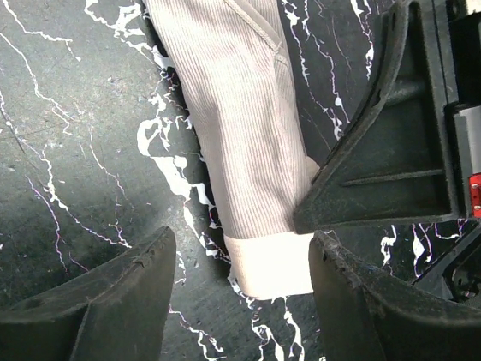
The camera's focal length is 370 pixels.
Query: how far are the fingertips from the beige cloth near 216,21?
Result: Approximately 5.0 inches.
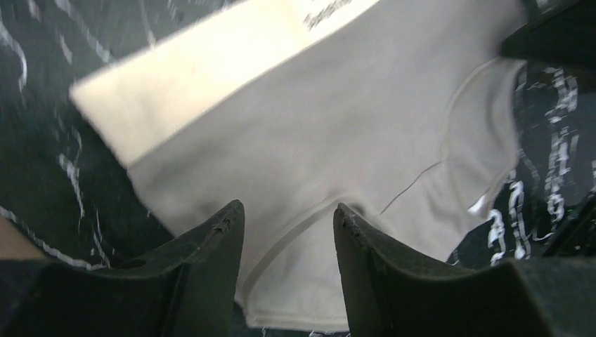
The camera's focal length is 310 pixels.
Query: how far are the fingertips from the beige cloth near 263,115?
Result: Approximately 2.1 inches.
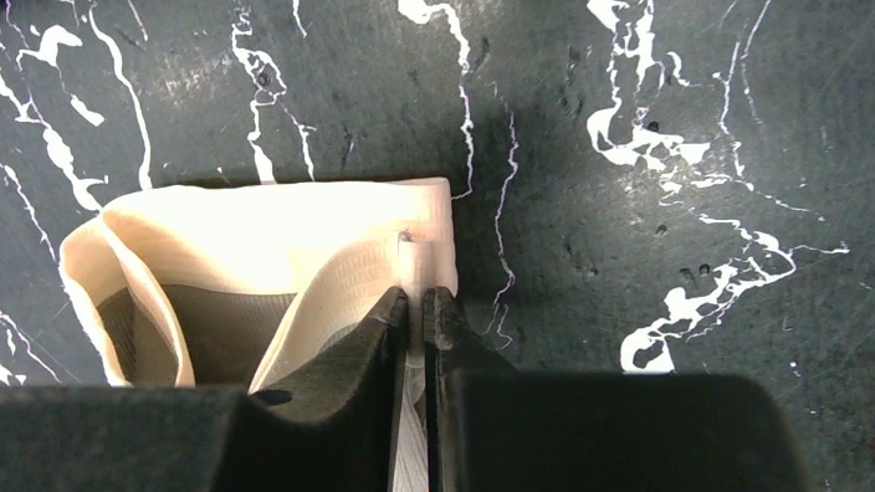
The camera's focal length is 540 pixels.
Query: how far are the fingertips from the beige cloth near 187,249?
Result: Approximately 3.1 inches.
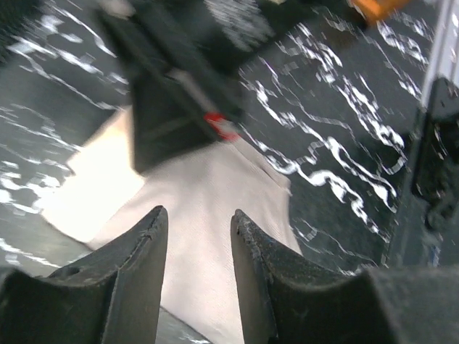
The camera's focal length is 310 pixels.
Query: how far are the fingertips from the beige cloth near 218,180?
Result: Approximately 5.5 inches.
